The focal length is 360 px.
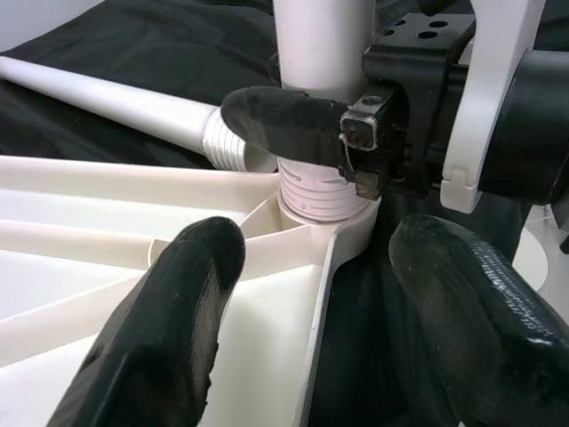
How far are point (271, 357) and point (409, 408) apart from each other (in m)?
0.068

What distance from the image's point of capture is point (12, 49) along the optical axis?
423 millimetres

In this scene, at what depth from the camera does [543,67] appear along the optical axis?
0.100 meters

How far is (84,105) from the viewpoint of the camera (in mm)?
319

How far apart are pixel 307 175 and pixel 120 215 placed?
146 millimetres

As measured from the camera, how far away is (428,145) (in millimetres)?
116

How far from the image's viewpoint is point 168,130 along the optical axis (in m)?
0.268

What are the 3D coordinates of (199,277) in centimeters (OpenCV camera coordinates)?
(-1.7, 1.3, 7.0)

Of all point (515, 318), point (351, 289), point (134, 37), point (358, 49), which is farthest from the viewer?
point (134, 37)

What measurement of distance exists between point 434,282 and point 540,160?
0.176 feet

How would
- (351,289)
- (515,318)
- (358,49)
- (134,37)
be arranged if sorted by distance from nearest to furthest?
(515,318)
(358,49)
(351,289)
(134,37)

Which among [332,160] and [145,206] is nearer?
[332,160]

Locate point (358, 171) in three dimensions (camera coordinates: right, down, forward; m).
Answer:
(0.025, -0.014, 0.127)

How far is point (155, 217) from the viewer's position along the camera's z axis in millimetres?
237

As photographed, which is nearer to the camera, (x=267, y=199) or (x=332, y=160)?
(x=332, y=160)

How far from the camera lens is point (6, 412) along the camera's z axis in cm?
16.2

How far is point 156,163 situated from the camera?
0.282 meters

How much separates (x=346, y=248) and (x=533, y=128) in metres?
0.113

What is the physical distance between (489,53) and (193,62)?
1.166 ft

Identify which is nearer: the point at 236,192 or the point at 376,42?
the point at 376,42

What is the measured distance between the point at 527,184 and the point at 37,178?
299 mm

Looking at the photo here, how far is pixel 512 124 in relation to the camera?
10.1 cm

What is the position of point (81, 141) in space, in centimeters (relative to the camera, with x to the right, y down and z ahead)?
(-18.1, -6.2, 31.4)
